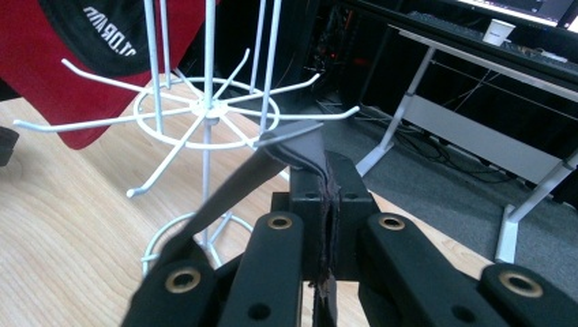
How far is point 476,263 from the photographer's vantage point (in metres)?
0.432

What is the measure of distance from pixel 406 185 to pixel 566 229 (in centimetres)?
89.6

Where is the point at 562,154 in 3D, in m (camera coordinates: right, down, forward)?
(1.441, -0.044, 1.549)

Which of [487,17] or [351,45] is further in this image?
[351,45]

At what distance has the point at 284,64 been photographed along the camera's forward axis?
160.1 centimetres

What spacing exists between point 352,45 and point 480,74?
2.479 feet

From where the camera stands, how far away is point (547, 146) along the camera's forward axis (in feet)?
5.159

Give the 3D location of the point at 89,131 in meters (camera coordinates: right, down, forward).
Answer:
(-0.180, -0.029, 0.266)

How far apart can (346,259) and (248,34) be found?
1.707 metres

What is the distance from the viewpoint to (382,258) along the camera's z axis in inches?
2.52

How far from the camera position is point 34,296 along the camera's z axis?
27.6 cm

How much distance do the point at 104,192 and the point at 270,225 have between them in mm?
393

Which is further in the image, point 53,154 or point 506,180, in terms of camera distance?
point 506,180

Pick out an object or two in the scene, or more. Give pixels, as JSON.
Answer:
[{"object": "band", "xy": [239, 184]}, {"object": "rack", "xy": [205, 108]}]

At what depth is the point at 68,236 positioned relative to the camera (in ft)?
1.077

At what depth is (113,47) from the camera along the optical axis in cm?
28.5

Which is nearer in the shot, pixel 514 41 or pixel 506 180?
pixel 514 41

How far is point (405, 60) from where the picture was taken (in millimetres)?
1904
